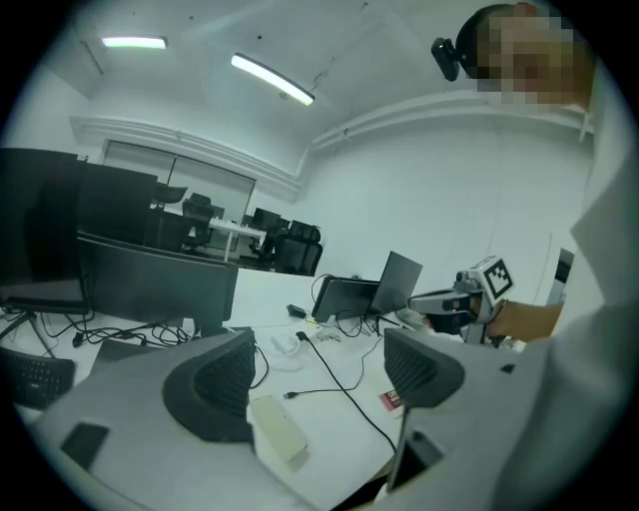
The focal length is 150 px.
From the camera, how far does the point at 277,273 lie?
120.3cm

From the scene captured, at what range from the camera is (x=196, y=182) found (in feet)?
8.013

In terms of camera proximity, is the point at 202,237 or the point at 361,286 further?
the point at 202,237

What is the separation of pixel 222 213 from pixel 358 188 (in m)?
2.677

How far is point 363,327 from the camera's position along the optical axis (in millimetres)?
841

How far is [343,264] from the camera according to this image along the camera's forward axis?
2.109 metres

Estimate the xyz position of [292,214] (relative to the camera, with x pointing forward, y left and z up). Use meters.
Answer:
(3.652, 0.738, 1.080)

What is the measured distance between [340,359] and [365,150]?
2.732 meters

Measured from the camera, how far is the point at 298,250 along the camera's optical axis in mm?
1453

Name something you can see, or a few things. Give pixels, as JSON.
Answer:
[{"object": "case", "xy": [278, 429]}]

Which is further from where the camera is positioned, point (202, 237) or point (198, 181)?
point (198, 181)

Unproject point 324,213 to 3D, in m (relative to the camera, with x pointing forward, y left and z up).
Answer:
(2.624, -0.062, 0.788)

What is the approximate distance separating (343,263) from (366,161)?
5.343 feet

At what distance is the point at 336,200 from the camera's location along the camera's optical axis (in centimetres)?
242.7

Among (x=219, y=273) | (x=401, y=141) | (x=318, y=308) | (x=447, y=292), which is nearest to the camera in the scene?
(x=447, y=292)

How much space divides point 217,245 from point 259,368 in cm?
351.1

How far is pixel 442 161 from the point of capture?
119.7 centimetres

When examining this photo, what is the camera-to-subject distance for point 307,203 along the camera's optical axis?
124.55 inches
